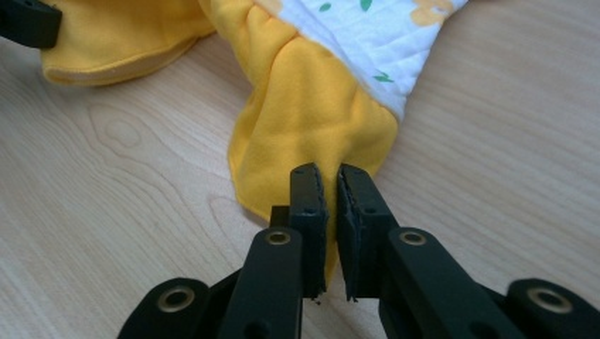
* **the spot at x=548, y=271 depth estimate:** 5 inches
* **the spot at x=570, y=201 observed depth:** 5 inches
* **measured depth of the spot at x=94, y=315:** 5 inches
* **camera-to-spot at x=583, y=88 distance:** 6 inches
* **the spot at x=405, y=137 z-depth:** 6 inches
* **distance from camera to the spot at x=244, y=213:** 5 inches
* **point-to-point distance the spot at x=570, y=201–the spot at x=244, y=213:** 5 inches
